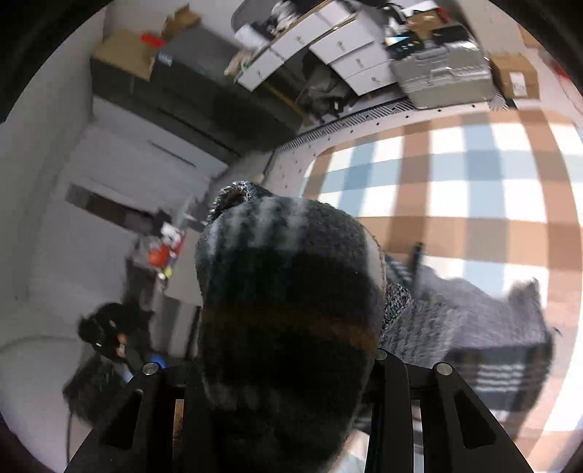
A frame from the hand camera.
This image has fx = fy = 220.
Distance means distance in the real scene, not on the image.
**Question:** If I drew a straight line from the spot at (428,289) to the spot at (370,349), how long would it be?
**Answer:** 20.6 cm

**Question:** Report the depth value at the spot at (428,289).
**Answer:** 22.8 cm

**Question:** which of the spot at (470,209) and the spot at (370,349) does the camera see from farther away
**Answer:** the spot at (470,209)

